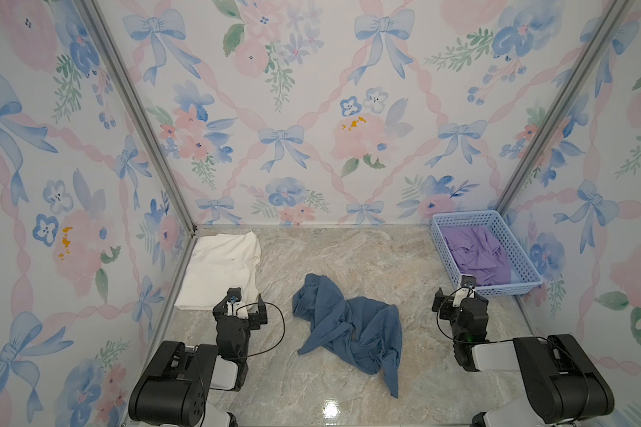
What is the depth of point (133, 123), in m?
0.902
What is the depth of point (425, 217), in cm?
122.3
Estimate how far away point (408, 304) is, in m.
1.018
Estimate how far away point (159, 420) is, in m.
0.451
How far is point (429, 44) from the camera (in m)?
0.793
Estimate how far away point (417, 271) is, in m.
1.103
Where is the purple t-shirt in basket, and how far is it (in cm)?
(473, 249), 113.3 cm
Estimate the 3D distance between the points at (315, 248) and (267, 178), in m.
0.306
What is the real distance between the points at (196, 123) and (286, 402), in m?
0.849
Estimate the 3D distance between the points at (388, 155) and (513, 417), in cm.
78.9
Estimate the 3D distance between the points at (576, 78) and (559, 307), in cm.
62.0
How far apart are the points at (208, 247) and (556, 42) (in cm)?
118.3
